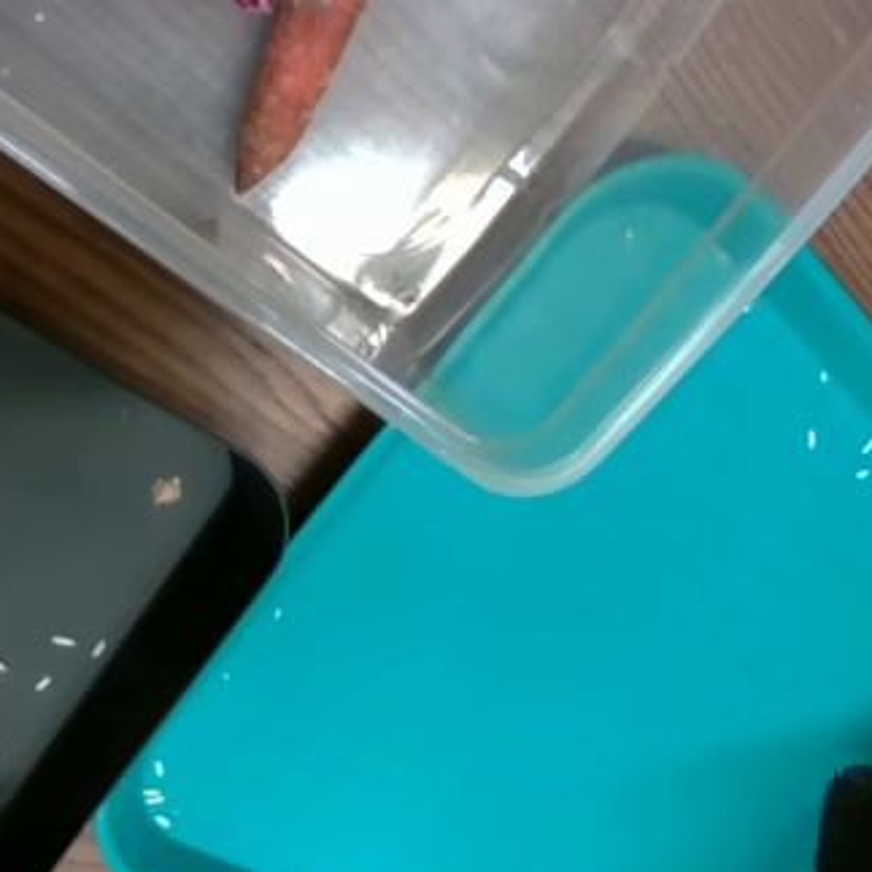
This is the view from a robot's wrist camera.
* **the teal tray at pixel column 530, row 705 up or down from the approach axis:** down
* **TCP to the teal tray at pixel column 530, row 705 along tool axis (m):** 0.19
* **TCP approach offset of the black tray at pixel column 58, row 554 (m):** 0.15
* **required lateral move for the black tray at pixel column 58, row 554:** left
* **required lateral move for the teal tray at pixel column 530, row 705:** right
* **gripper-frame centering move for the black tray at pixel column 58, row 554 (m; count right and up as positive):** [-0.10, -0.06]
